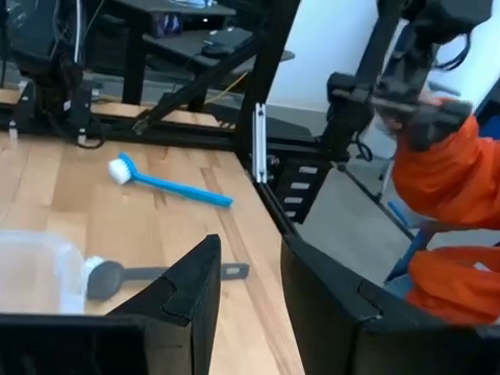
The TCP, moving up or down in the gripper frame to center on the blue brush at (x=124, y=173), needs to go 9.8 centimeters down.
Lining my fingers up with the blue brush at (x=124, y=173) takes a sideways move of 14.9 centimeters left.
